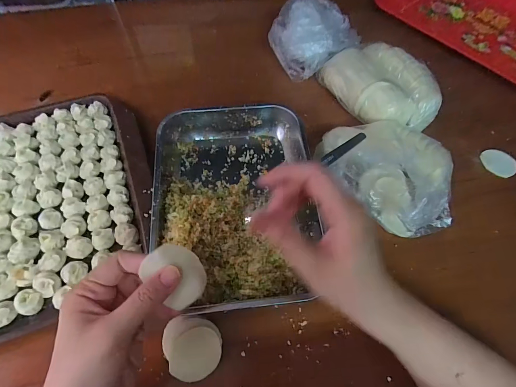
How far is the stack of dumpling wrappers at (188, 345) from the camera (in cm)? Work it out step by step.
Endpoints: (190, 316), (190, 382)
Real size: about 6.4 cm
Size in pixels = 382 - 316 = 66 px
Focal length: about 290 px
Distance from the camera = focal length * real size / size in pixels = 290 * 6.4 / 66 = 28.1 cm
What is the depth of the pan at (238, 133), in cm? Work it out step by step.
Endpoints: (234, 106), (234, 309)
Real size: about 24.1 cm
Size in pixels = 309 - 106 = 203 px
Distance from the camera = focal length * real size / size in pixels = 290 * 24.1 / 203 = 34.4 cm
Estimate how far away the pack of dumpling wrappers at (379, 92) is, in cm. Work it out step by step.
Endpoints: (319, 82), (437, 82)
Real size: about 17.6 cm
Size in pixels = 437 - 319 = 118 px
Distance from the camera = focal length * real size / size in pixels = 290 * 17.6 / 118 = 43.3 cm
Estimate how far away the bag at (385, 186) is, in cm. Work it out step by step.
Endpoints: (344, 126), (444, 227)
Real size: about 17.5 cm
Size in pixels = sqrt((444 - 344)^2 + (227 - 126)^2) = 142 px
Distance from the camera = focal length * real size / size in pixels = 290 * 17.5 / 142 = 35.7 cm
